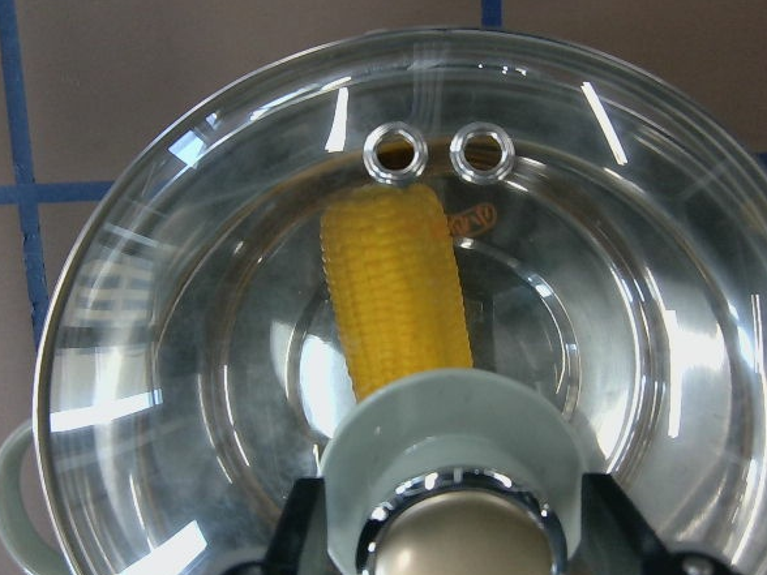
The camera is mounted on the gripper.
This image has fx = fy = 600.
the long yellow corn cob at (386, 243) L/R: left
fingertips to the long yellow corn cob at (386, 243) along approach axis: 6.6 centimeters
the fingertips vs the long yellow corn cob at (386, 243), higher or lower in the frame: lower
